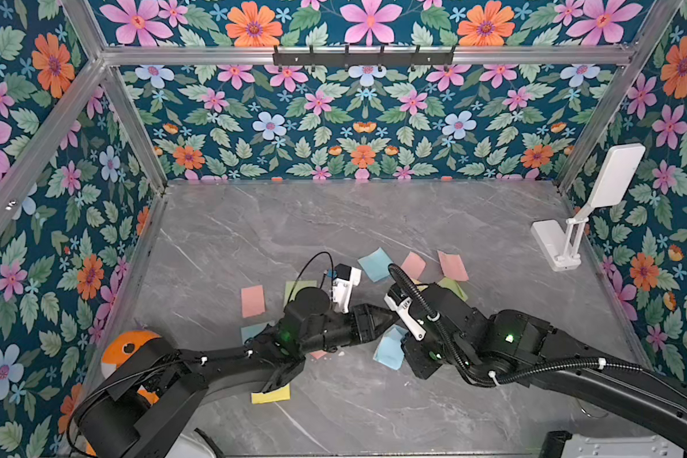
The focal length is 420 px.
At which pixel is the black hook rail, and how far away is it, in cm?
(312, 59), 93.5 cm
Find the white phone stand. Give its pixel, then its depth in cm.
(557, 242), 106.2 cm
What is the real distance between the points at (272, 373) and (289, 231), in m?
0.539
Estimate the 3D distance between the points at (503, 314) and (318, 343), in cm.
30.9
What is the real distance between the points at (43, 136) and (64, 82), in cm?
16.4
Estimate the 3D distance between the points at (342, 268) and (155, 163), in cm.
71.3
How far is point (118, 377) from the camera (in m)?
0.469
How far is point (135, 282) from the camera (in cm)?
105.3
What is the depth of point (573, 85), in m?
1.027
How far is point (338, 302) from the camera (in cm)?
77.1
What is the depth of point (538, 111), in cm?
109.4
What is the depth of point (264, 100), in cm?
106.2
